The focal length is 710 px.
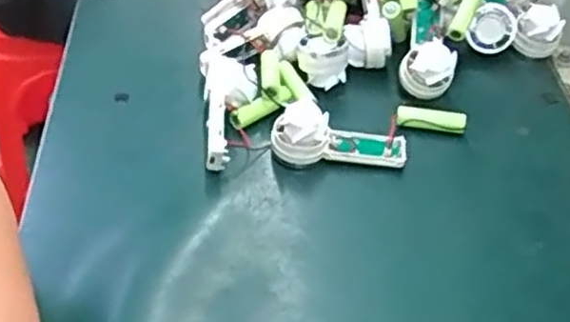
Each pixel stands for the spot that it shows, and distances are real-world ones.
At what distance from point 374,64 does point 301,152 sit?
13.1cm

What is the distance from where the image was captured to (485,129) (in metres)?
0.56

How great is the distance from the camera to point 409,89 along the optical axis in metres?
0.56

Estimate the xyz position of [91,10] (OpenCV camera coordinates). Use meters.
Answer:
(-0.179, -0.140, 0.657)

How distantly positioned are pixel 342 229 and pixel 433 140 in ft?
0.36

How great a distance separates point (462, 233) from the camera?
489 mm

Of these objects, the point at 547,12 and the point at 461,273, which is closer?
the point at 461,273

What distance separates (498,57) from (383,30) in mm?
122

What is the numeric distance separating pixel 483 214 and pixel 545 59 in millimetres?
192

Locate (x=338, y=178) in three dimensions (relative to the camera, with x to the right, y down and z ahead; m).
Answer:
(0.038, 0.013, 0.511)

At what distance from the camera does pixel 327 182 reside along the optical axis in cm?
50.8

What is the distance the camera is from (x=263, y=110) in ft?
1.75

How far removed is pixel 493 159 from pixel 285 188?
0.16 m

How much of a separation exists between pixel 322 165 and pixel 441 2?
192 mm

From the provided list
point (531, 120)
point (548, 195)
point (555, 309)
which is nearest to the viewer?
point (555, 309)

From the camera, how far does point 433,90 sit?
0.56 m

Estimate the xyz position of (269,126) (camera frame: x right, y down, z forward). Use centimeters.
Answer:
(-1.1, -2.6, 52.4)

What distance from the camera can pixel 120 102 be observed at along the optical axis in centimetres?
55.6

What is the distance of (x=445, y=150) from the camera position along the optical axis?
53.8 cm

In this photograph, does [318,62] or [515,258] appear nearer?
[515,258]

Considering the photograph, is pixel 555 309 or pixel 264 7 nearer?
pixel 555 309

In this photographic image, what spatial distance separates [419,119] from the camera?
53.3cm

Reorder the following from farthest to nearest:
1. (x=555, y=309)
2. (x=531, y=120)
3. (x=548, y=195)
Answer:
(x=531, y=120) → (x=548, y=195) → (x=555, y=309)
